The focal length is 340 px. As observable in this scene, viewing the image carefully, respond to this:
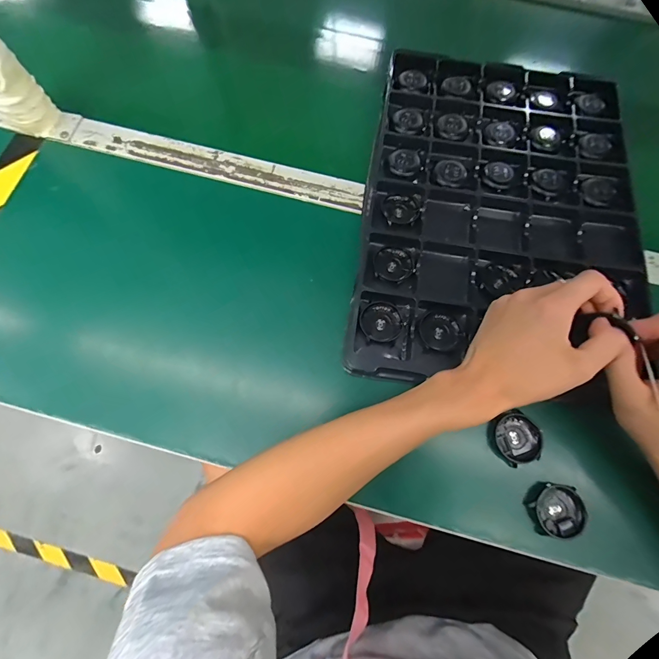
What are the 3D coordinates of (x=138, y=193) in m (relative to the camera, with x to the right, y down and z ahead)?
(-0.456, -0.327, 0.827)

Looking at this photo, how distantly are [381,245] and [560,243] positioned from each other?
20.3cm

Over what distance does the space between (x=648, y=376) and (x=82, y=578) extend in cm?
135.5

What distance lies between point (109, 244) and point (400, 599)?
0.963m

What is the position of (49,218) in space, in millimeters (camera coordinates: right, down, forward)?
(-649, -259, 804)

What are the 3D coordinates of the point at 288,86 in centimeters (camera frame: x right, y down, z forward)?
(-10.0, -60.5, 85.1)

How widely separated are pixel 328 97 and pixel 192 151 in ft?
1.829

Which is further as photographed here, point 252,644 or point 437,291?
point 437,291

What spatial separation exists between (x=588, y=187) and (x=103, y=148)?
59.6cm

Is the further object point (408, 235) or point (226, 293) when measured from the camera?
point (226, 293)

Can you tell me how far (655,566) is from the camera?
12.07 inches

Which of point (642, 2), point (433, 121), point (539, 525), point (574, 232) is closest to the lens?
point (539, 525)

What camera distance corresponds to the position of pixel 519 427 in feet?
1.087

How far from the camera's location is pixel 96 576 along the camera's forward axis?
980 mm

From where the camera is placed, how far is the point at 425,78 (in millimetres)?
460

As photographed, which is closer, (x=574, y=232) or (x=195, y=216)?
(x=574, y=232)

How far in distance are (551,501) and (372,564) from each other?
28.3 cm

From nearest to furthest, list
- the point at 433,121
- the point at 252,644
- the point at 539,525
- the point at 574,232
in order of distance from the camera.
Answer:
the point at 252,644, the point at 539,525, the point at 574,232, the point at 433,121

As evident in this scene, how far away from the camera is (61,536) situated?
0.997m

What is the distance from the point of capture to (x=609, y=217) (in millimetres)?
379

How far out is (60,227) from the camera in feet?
2.695

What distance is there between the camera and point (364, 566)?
48.4 cm

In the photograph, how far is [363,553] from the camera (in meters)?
0.496
